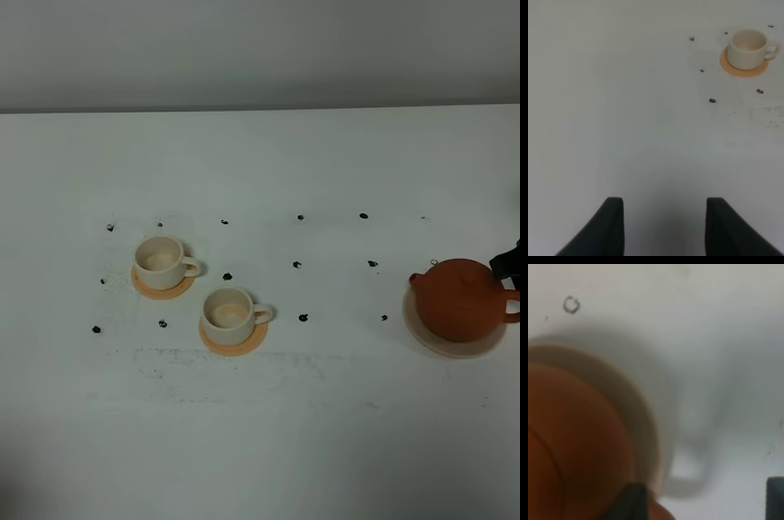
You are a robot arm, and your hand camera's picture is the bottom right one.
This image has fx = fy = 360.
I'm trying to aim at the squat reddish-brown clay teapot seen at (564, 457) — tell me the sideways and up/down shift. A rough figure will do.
5 centimetres left, 1 centimetre up.
